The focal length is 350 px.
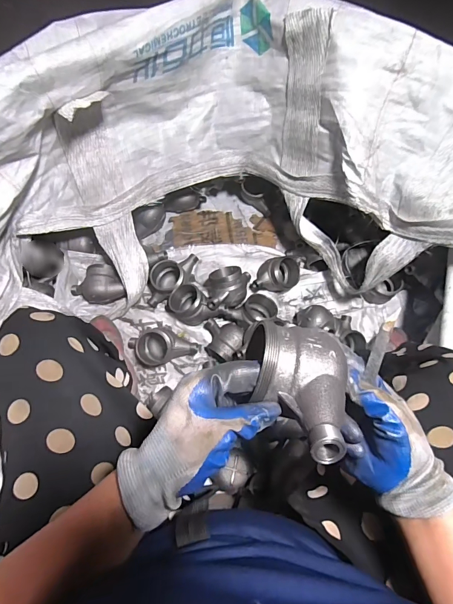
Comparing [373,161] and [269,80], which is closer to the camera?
[373,161]

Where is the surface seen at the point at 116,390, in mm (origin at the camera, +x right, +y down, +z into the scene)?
(-134, 107, 430)

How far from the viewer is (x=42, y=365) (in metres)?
0.39

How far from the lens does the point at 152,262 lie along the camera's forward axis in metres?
0.86

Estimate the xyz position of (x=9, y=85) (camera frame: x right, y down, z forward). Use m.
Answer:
(-0.340, -0.339, 0.553)

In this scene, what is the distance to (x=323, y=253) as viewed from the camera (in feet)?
2.89

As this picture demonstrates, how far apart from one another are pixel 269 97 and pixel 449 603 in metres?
0.86

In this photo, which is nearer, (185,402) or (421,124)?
(185,402)

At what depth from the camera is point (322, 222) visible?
0.92 metres

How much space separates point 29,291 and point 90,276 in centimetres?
13.6

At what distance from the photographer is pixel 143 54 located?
0.65 m

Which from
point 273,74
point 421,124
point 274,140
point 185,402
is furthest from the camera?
point 274,140

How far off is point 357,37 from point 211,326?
617 mm

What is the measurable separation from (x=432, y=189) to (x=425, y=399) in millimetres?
458

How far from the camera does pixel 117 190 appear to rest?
31.93 inches

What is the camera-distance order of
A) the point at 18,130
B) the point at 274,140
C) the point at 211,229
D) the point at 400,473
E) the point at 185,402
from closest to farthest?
the point at 185,402, the point at 400,473, the point at 18,130, the point at 274,140, the point at 211,229

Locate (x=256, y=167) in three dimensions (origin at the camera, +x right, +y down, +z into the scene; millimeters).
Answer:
(74, -333, 875)

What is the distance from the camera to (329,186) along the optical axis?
76.1 centimetres

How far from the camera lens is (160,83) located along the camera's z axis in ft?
2.37

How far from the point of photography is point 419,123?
674 mm

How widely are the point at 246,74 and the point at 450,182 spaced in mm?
483

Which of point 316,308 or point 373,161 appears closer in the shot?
point 373,161

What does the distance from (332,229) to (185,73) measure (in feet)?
1.62
